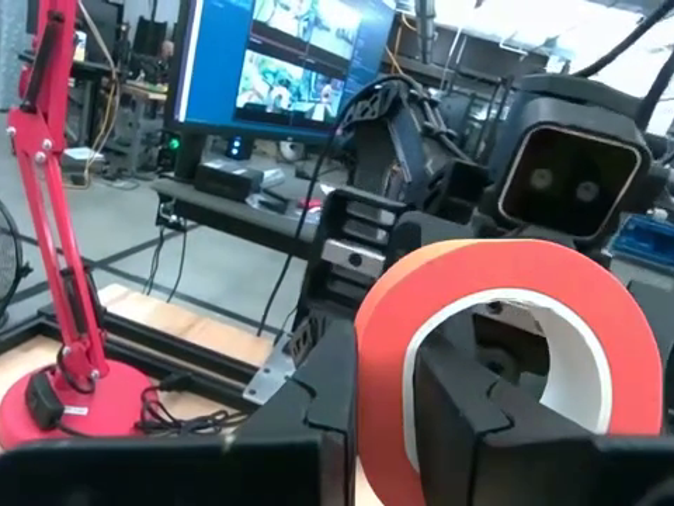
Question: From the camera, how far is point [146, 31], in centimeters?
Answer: 437.9

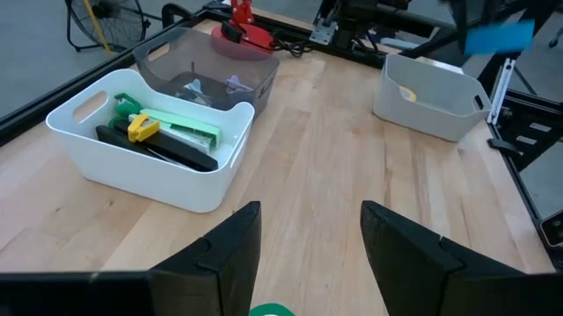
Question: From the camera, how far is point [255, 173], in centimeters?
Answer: 39.8

